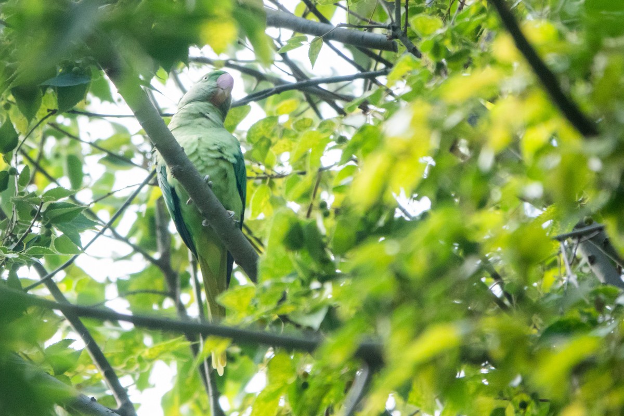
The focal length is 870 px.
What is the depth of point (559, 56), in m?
0.84
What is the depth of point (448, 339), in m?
0.79
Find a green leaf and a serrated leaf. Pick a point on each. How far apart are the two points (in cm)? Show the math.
Green leaf: at (67, 80), depth: about 122.8 cm
Serrated leaf: at (62, 212), depth: about 127.2 cm
Difference in the image plane: about 18.7 cm
Depth difference = 127.2 - 122.8 = 4.4 cm
Total distance = sqrt(difference in the image plane^2 + depth difference^2) = sqrt(18.7^2 + 4.4^2) = 19.2 cm
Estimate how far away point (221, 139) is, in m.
1.69
